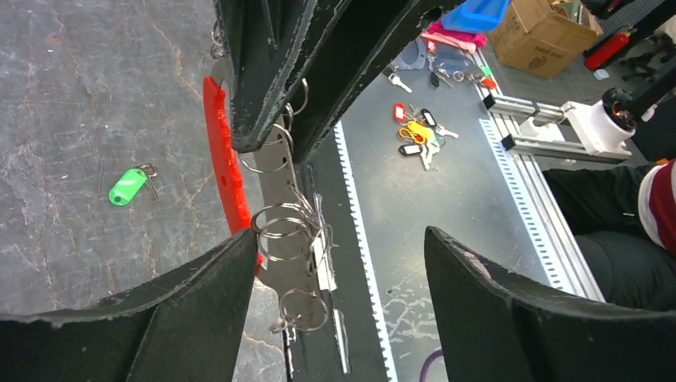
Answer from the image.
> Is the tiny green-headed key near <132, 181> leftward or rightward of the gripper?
left
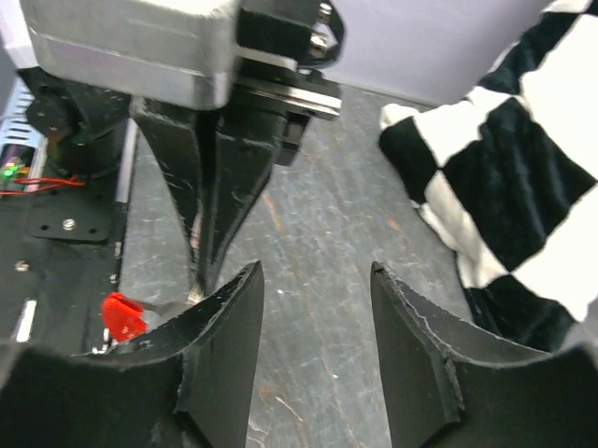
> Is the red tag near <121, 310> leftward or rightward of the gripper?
left
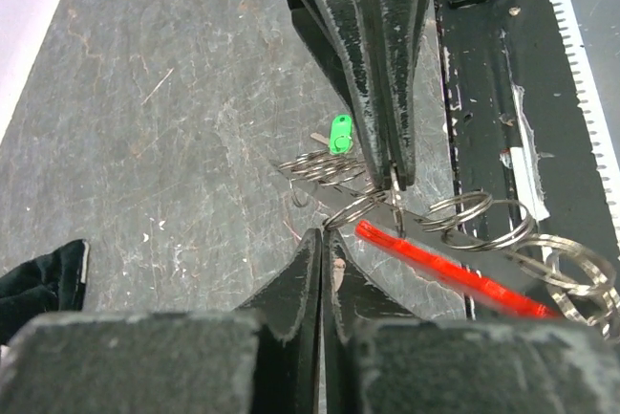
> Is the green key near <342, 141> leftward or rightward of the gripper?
right
